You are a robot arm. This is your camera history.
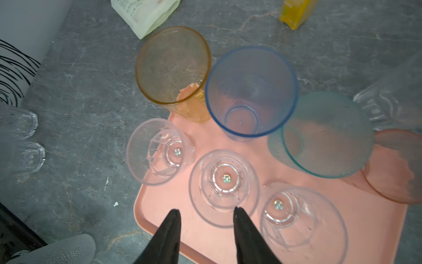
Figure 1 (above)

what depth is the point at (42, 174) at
about 13.2 in
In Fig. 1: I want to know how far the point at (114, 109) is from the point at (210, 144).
about 9.0 in
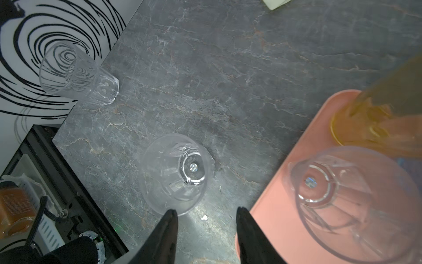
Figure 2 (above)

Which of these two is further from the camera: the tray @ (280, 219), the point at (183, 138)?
the point at (183, 138)
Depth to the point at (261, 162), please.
about 8.8 in
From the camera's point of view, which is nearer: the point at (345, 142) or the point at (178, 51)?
the point at (345, 142)
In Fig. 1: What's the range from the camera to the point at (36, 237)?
about 12.3 in
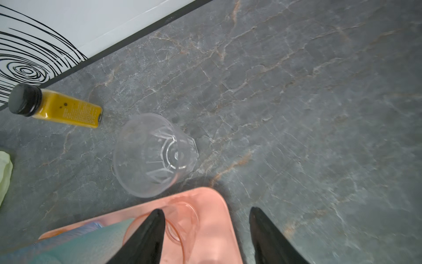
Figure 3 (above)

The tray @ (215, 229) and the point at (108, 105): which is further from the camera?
the point at (108, 105)
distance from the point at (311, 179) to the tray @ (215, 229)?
about 5.7 in
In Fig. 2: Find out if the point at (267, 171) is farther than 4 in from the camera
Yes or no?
yes
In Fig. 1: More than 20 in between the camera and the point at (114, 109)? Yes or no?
no
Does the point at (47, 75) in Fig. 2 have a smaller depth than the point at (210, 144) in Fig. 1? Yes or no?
no
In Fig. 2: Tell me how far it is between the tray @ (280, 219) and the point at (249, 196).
about 1.9 in
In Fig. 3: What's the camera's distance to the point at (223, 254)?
about 8.0 in
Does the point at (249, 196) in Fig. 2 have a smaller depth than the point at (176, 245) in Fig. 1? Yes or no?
no
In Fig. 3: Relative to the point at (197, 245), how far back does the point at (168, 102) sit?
about 2.0 in
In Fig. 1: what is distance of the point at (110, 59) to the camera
about 13.8 in
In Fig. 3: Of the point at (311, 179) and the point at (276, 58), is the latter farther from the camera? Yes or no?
yes
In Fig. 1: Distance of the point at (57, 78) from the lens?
about 14.6 in
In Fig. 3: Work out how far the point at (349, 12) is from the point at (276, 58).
about 4.3 in
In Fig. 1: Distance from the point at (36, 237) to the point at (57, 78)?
about 13.3 in
